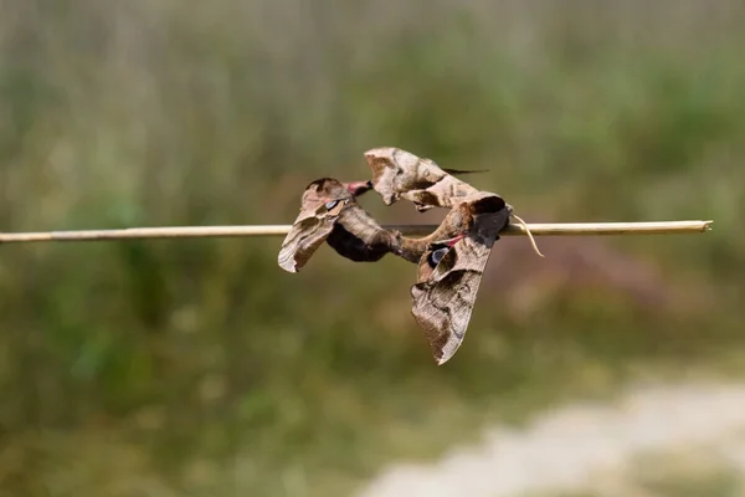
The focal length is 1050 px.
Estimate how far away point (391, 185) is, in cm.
31.3
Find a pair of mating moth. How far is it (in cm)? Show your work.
Position in the image: (430, 251)
Edges: (306, 189), (539, 254)
Span in the image = √((539 − 306)² + (254 − 189)²) = 242 px
Real span ≈ 7.0 cm
Depth = focal length × real span / span in the image = 1050 × 7.0 / 242 = 30.4 cm
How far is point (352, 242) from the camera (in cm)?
31.7
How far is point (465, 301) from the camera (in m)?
0.290
